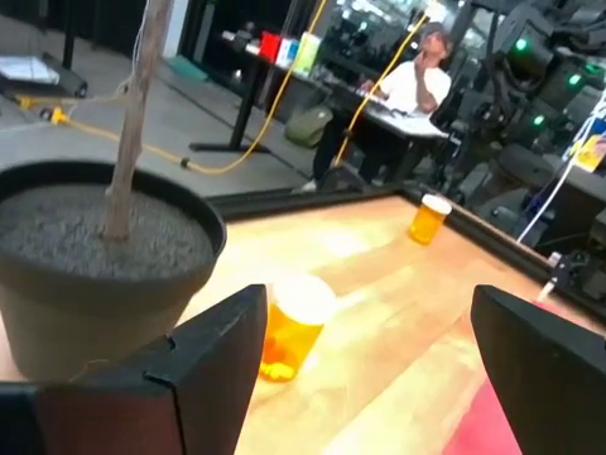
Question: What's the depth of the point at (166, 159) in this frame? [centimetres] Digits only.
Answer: 265.6

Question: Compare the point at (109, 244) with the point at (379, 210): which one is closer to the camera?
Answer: point at (109, 244)

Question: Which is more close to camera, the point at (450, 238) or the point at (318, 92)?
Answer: point at (450, 238)

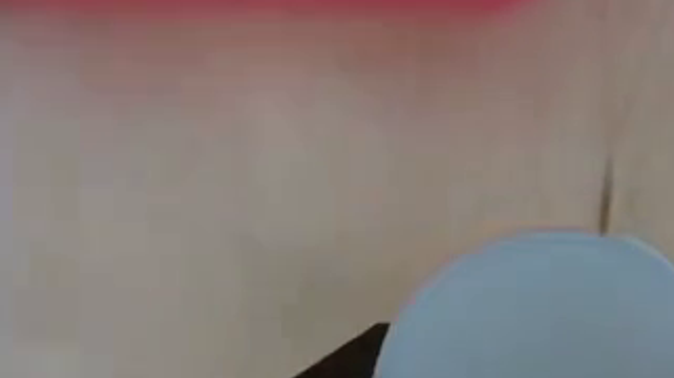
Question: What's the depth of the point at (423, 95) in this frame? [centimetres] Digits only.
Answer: 18.9

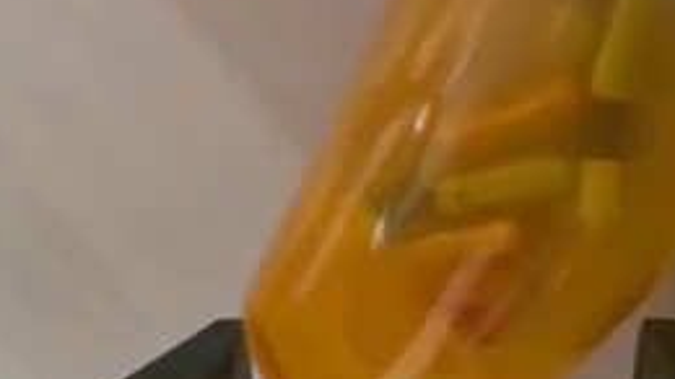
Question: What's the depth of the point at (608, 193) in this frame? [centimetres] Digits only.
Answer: 9.0

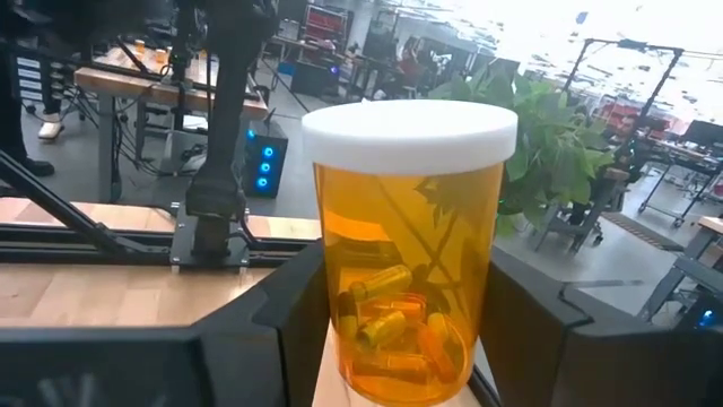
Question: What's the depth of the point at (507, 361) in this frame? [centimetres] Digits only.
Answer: 7.9

